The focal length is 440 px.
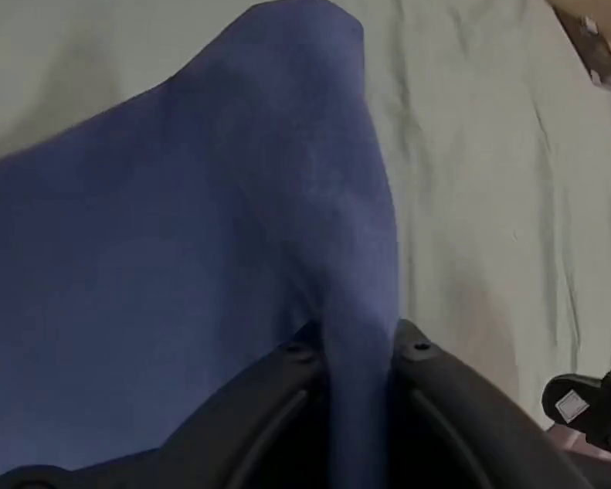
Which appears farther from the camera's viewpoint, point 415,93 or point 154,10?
point 415,93

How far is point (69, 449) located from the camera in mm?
172

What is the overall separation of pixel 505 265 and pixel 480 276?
0.04 meters

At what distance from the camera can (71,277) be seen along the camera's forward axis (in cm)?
18.6

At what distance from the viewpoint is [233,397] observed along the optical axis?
0.08 m

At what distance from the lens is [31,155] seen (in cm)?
19.2

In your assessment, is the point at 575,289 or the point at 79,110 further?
the point at 575,289

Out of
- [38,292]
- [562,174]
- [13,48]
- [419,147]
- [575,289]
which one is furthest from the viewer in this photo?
[562,174]

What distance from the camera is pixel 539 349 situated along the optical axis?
34.6 cm

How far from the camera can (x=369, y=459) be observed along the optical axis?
92mm

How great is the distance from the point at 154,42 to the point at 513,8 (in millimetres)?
516

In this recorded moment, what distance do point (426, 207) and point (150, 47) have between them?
224 mm

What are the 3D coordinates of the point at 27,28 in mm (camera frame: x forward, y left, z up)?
(205, 169, 115)

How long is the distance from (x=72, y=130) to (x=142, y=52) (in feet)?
0.23

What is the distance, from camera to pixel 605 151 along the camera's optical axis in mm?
536

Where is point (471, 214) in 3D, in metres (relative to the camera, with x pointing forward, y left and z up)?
(0.344, -0.136, 0.022)

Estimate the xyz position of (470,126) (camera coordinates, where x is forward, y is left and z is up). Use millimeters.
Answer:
(375, -153, 106)

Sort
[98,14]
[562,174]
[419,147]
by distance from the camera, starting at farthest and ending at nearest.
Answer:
[562,174], [419,147], [98,14]

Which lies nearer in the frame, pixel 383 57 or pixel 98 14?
pixel 98 14

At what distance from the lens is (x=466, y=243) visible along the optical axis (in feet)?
1.09

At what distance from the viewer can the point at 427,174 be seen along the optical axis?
33.0 centimetres

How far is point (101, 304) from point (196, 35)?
0.18 m

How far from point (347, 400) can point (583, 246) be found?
445 mm
